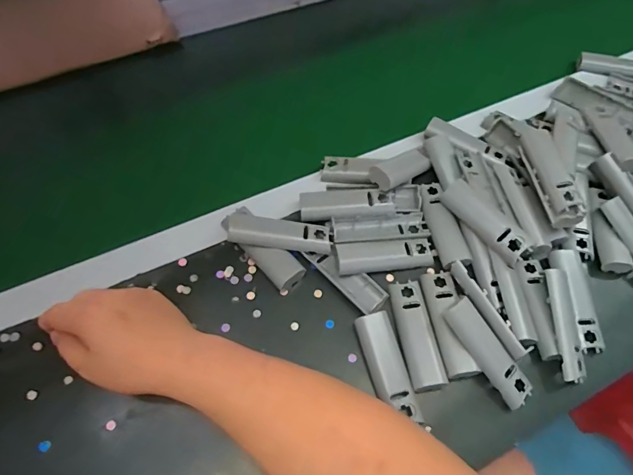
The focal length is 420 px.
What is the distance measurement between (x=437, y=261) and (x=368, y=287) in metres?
0.080

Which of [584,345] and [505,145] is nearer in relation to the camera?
[584,345]

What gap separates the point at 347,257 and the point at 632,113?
0.420 m

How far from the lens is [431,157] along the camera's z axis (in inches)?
18.84

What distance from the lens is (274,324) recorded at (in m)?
0.409

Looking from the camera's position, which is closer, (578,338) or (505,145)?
(578,338)

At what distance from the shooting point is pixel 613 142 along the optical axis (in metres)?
0.499

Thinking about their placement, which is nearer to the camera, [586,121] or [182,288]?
[182,288]

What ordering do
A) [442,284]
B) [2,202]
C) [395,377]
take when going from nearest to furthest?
[395,377]
[442,284]
[2,202]

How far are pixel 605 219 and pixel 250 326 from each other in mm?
400

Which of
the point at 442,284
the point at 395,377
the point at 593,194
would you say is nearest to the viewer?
the point at 395,377

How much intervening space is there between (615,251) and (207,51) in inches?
24.55

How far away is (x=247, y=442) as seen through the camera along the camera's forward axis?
0.309m

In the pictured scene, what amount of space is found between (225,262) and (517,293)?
298mm

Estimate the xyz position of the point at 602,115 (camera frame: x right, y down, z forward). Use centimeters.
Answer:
(36.2, -15.4, 51.0)

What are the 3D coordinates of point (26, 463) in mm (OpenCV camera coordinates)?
(-237, 186, 354)

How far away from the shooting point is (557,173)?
17.28 inches

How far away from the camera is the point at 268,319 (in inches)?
16.16

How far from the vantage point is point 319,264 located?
429 millimetres

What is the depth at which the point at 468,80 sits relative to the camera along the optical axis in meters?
1.765

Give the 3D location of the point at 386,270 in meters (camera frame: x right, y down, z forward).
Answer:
(0.072, 0.034, 0.428)

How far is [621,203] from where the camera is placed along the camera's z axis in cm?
44.1

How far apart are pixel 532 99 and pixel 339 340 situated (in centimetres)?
42.7
